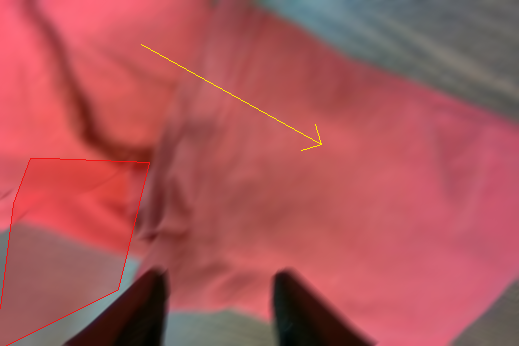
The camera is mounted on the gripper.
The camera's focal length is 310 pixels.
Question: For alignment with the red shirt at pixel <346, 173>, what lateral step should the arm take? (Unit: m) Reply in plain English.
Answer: From here, 0.073 m right.

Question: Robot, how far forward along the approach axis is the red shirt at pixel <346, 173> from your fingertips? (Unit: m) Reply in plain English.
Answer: 0.090 m from the fingertips.

